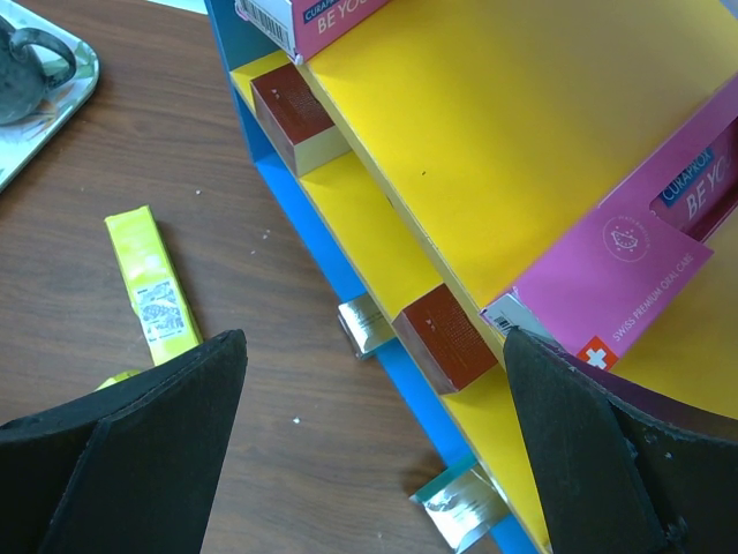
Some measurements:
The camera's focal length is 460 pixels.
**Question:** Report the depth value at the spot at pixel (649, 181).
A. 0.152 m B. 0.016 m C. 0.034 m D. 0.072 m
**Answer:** A.

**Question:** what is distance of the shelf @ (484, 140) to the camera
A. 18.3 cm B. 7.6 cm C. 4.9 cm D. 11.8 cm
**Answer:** A.

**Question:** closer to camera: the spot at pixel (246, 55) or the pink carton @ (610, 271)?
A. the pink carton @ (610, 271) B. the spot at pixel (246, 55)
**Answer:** A.

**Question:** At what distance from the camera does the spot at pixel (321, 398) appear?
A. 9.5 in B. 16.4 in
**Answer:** B.

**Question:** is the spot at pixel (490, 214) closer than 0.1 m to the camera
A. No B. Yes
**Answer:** A.

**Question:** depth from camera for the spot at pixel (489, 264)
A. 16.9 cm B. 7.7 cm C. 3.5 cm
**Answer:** A.

